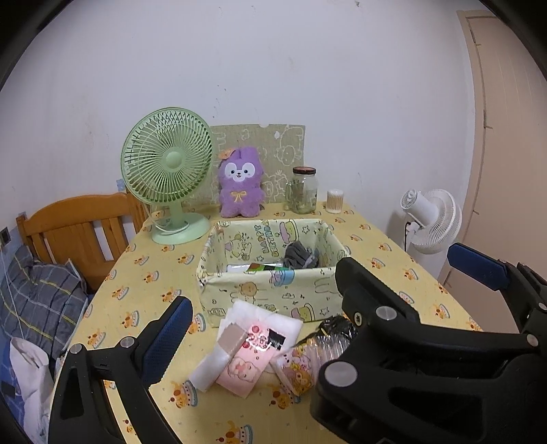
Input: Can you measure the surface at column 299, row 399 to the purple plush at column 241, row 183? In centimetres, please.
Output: Close to 54.5cm.
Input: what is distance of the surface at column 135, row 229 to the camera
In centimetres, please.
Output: I'd estimate 65.0cm.
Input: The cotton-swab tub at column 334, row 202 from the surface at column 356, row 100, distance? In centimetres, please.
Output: Close to 40.3cm.
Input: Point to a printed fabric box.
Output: column 274, row 290
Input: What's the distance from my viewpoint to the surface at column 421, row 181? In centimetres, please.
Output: It's roughly 80.9cm from the lens.
